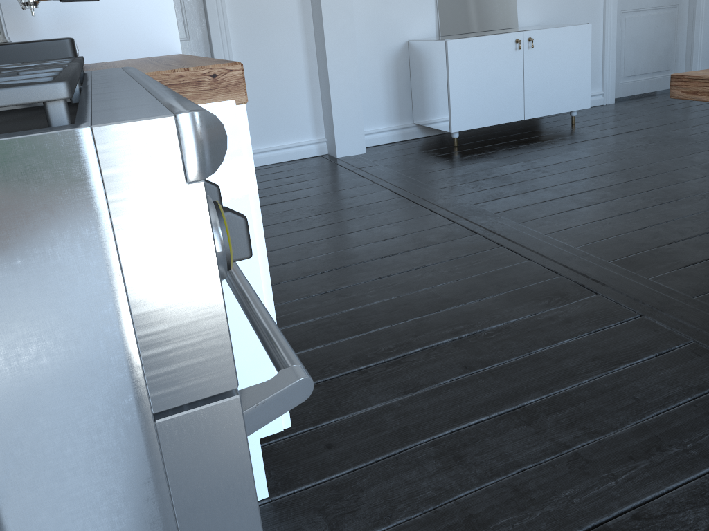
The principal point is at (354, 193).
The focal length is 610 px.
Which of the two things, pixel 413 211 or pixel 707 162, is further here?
pixel 707 162

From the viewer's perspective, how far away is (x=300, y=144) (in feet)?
14.1

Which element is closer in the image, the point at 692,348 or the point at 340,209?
the point at 692,348

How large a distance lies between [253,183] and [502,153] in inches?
121

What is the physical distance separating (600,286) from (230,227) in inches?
72.0

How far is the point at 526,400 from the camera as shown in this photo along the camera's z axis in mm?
1485

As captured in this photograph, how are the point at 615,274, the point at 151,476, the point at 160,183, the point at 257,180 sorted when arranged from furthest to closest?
the point at 257,180, the point at 615,274, the point at 151,476, the point at 160,183

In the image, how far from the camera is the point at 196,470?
39cm

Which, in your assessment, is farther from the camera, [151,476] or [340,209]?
[340,209]

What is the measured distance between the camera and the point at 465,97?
13.5ft

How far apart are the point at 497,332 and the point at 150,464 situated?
1546mm

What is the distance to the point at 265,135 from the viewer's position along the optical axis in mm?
4214

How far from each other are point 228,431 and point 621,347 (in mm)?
1533

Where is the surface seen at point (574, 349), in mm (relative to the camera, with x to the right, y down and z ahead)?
(606, 432, 1681)

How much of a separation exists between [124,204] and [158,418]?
140mm

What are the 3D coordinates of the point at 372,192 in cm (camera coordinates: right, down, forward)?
(10, 0, 335)

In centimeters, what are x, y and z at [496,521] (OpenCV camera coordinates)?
(27, 62, 115)

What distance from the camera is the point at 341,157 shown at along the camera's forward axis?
4226 mm

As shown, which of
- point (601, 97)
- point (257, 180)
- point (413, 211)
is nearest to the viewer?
point (413, 211)

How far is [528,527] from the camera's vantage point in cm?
113

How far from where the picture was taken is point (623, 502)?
1.16 meters

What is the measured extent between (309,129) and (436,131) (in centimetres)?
102

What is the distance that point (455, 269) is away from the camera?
2.27 metres
